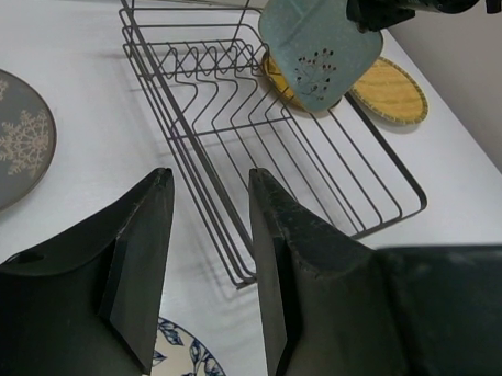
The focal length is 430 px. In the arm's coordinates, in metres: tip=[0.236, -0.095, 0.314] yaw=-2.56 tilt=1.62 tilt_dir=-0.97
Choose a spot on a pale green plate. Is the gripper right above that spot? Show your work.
Pale green plate: at (320, 34)
Going straight down, the gripper lands at: (96, 371)
Offset right in the image ~ 0.178 m
Offset up in the image ~ 0.346 m
Image right, in the arm's axes = (cos(yaw), sin(yaw)) = (cos(-2.56), sin(-2.56)) = (-0.836, -0.549)
Image up, in the arm's axes = (-sin(yaw), cos(yaw)) = (0.549, -0.836)
Move = offset right * image right + offset up * image up = 0.178 * (-0.836, -0.549) + 0.346 * (0.549, -0.836) = (0.041, -0.387) m
New position = tip + move = (0.236, -0.095) + (0.041, -0.387) = (0.277, -0.482) m
Length of the move = sqrt(0.041**2 + (-0.387)**2) = 0.389 m
Lined up (within 0.02 m)? 0.389 >= 0.02, so no
